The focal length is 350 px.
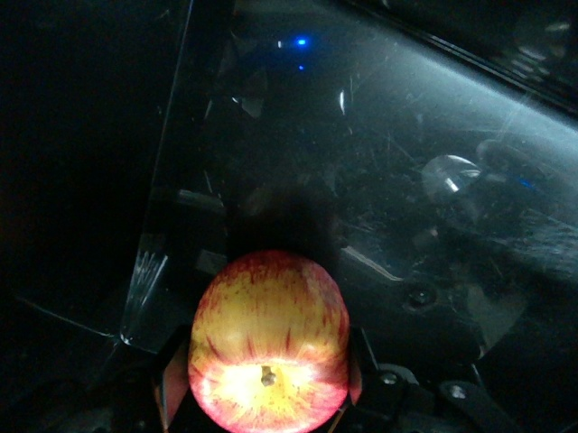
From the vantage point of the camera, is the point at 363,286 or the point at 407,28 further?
the point at 363,286

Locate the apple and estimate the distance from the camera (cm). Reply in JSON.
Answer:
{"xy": [267, 342], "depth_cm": 12.6}

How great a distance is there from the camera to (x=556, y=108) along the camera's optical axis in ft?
0.44

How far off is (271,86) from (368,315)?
131 millimetres

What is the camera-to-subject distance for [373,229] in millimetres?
167

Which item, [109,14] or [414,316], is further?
[414,316]

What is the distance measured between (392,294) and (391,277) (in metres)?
0.01

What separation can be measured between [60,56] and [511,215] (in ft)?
0.67

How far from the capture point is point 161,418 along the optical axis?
0.287 feet

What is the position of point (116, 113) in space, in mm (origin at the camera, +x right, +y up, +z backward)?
(-75, 46, -149)

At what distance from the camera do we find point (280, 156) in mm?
153

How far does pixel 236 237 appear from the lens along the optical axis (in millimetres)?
176

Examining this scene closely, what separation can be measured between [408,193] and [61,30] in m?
0.16

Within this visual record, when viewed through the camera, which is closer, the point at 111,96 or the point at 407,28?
the point at 407,28

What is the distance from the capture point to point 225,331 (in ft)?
0.42

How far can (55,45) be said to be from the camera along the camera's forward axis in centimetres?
13.7

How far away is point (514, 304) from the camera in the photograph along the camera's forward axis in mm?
184

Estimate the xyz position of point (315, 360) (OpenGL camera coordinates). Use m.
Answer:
(0.009, -0.051, -0.128)
